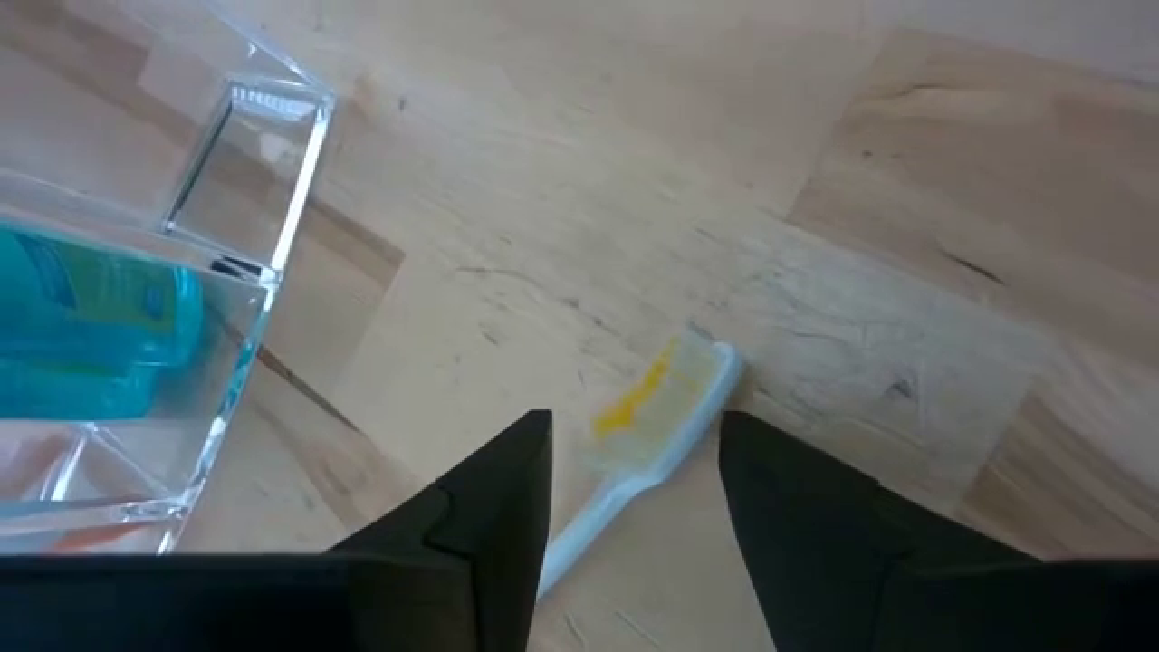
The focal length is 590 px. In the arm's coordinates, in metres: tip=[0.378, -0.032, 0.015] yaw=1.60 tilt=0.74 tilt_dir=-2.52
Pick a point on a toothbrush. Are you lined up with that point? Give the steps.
Toothbrush: pixel (645, 451)
Where the gripper would land if lowered vertically: (654, 436)
Gap right in the image ≈ -0.002 m
Gap up in the image ≈ -0.003 m
Image right, in the arm's axes = (cos(yaw), sin(yaw)) = (cos(1.60), sin(1.60)) = (-0.029, 1.000)
Image up, in the arm's axes = (-sin(yaw), cos(yaw)) = (-1.000, -0.029)
Move = gap right * image right + gap up * image up = -0.002 * (-0.029, 1.000) + (-0.003) * (-1.000, -0.029) = (0.003, -0.002) m
Target = tip + move = (0.378, -0.032) + (0.003, -0.002) = (0.381, -0.034) m
Distance to move = sqrt(0.003^2 + (-0.002)^2) = 0.004 m
Lined up (within 0.02 m)? 0.004 < 0.02, so yes
